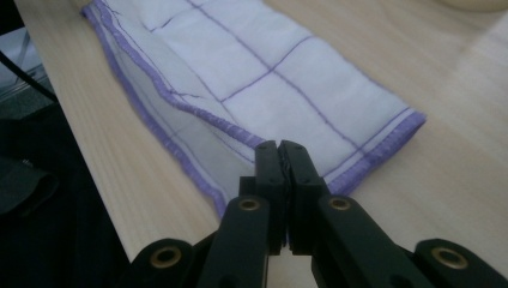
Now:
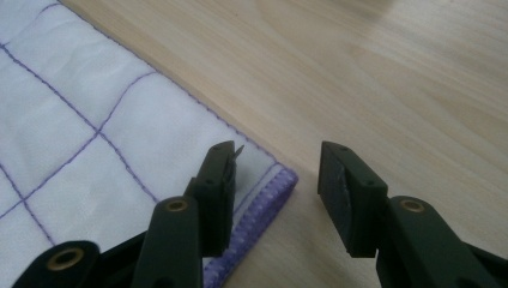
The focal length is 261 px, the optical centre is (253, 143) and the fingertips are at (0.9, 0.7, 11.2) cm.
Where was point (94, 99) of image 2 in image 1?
[272, 47]
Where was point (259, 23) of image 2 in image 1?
[385, 21]
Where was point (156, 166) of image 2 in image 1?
[321, 93]
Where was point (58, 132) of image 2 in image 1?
[242, 66]
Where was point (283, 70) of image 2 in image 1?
[405, 55]
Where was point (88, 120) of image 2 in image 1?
[264, 61]
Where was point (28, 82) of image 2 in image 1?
[218, 31]
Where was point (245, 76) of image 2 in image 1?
[376, 54]
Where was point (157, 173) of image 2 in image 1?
[322, 98]
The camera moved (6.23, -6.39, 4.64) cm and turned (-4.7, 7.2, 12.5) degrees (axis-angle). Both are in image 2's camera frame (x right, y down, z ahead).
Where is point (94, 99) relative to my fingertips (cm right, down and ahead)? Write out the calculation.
Same point in image 1: (272, 47)
Lens distortion: small
With the camera's turn undone = (272, 47) rotated by (4.7, -7.2, -12.5) degrees = (215, 23)
Disparity in x = 215 − 94 = 121 px
Pixels from centre = 215 − 253 = -38 px
Depth = (focal length × move right − pixels from centre × move ahead) / disparity = (261 × 6.23 − (-38) × 4.64) / 121 = (1626.03 − (-176.32)) / 121 = 1802.35 / 121 = 14.9 cm
Right of the camera = (x − centre x) × depth / focal length = (94 − 253) × 14.9 / 261 = -9.1 cm
Down from the camera = (y − centre y) × depth / focal length = (99 − 143) × 14.9 / 261 = -2.5 cm
From the fingertips = (right, down, depth) − fingertips = (-9.1, -2.5, 14.9) − (0.9, 0.7, 11.2) = (-10.0, -3.2, 3.7) cm
Would the fingertips close on that exact spot? no
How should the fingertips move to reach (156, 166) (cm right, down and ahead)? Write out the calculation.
Same point in image 1: (321, 93)
Lens distortion: small
With the camera's turn undone = (321, 93) rotated by (4.7, -7.2, -12.5) degrees = (274, 62)
Disparity in x = 274 − 156 = 118 px
Pixels from centre = 274 − 253 = 21 px
Depth = (focal length × move right − pixels from centre × move ahead) / disparity = (261 × 6.23 − 21 × 4.64) / 118 = (1626.03 − 97.44) / 118 = 1528.59 / 118 = 13.0 cm
Right of the camera = (x − centre x) × depth / focal length = (156 − 253) × 13.0 / 261 = -4.8 cm
Down from the camera = (y − centre y) × depth / focal length = (166 − 143) × 13.0 / 261 = 1.1 cm
From the fingertips = (right, down, depth) − fingertips = (-4.8, 1.1, 13.0) − (0.9, 0.7, 11.2) = (-5.7, 0.4, 1.8) cm
Would the fingertips close on that exact spot? no
